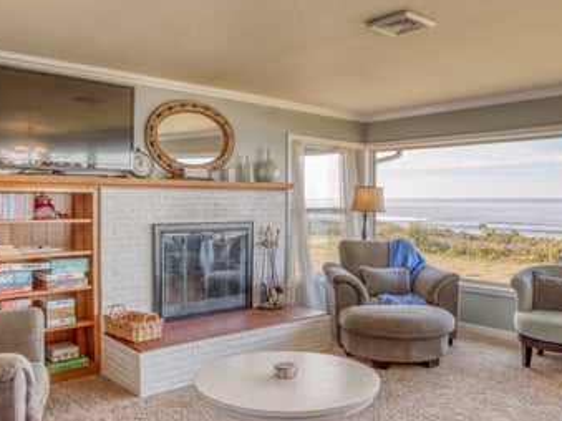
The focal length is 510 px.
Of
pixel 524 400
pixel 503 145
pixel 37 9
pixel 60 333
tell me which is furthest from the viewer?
pixel 503 145

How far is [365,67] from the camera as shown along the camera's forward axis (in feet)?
12.5

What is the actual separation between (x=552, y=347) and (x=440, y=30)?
8.01 ft

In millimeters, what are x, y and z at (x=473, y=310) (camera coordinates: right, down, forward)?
(1904, 990, 5049)

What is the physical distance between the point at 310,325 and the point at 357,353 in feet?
1.76

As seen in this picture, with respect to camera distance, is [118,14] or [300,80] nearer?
[118,14]

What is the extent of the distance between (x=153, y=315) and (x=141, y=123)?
1.61 meters

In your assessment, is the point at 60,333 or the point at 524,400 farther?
the point at 60,333

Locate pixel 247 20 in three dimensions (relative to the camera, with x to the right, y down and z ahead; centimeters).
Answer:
(-18, -106, 286)

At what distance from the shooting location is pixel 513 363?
4.08 metres

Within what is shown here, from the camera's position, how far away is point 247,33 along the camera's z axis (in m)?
3.09

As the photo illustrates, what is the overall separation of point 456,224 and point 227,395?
12.4 ft

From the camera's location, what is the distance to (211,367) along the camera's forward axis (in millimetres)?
2653

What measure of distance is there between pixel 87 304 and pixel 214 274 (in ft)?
3.65

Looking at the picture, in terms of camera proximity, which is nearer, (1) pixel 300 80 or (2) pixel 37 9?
(2) pixel 37 9

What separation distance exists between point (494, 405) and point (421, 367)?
76cm

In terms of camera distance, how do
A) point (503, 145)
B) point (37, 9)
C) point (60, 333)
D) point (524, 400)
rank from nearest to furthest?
1. point (37, 9)
2. point (524, 400)
3. point (60, 333)
4. point (503, 145)

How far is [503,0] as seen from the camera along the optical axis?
8.39 ft

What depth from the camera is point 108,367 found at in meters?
3.74

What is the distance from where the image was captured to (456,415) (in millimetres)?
3098

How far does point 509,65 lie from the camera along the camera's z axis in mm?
3781

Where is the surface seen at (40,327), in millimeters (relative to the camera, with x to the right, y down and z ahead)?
(-1277, 621, 2743)

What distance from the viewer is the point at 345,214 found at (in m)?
5.94
